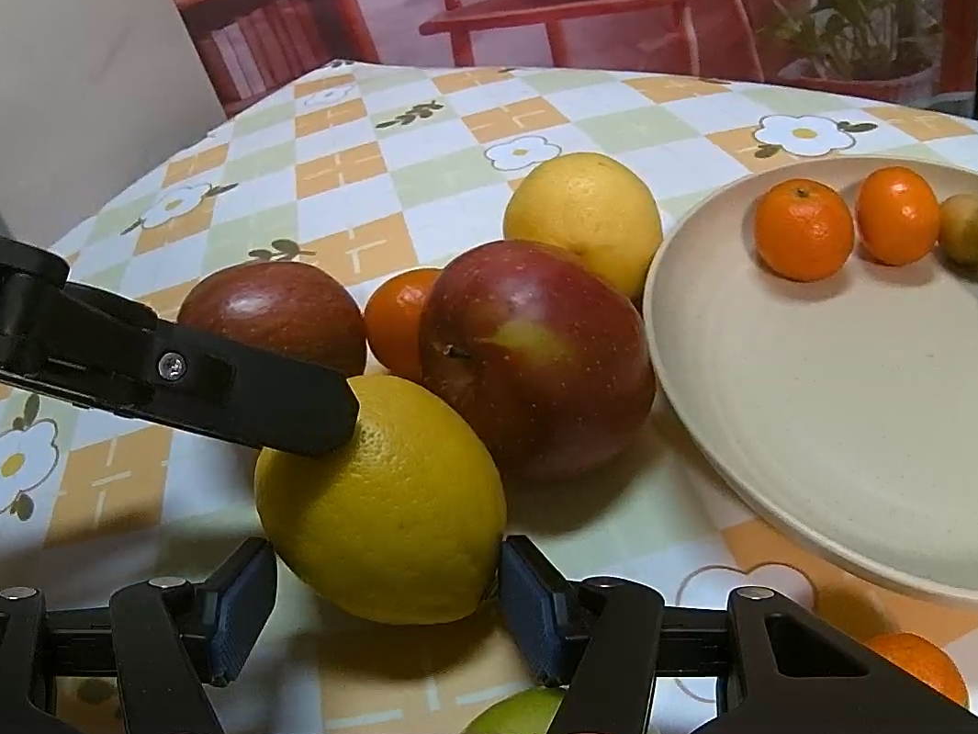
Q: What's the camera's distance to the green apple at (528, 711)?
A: 9.9 cm
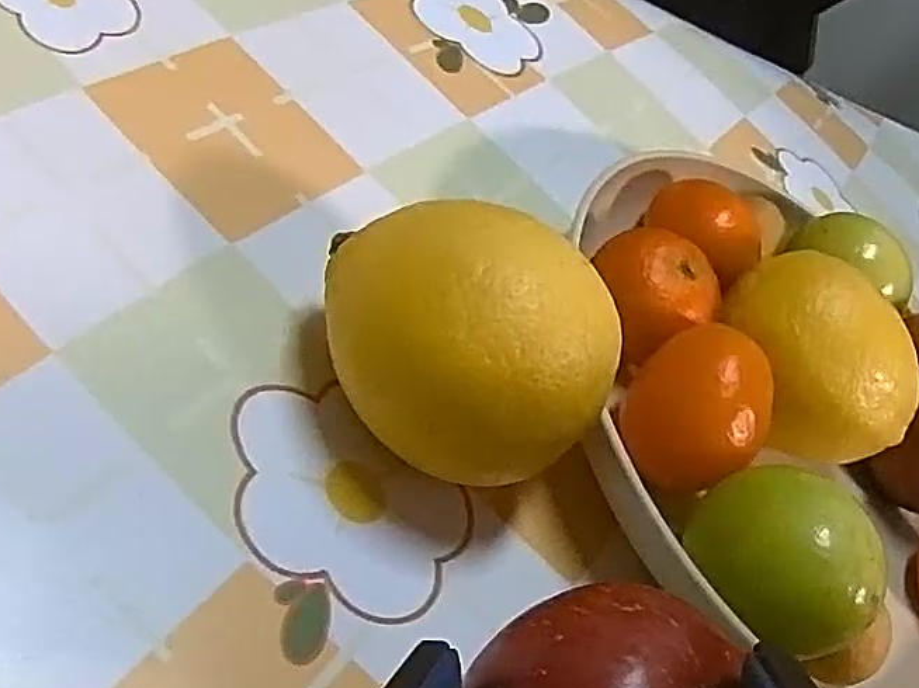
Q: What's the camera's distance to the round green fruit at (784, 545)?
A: 22.7 cm
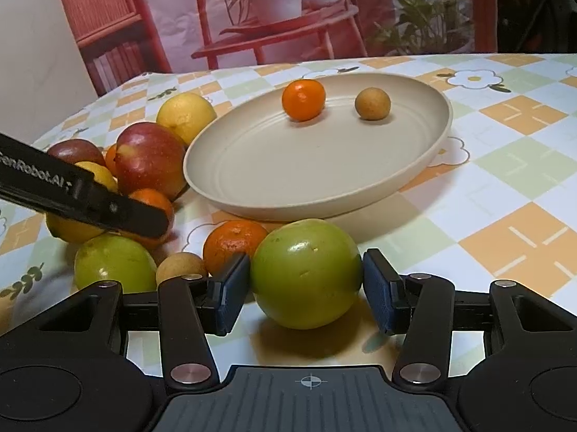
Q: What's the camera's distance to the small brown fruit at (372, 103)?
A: 30.1 cm
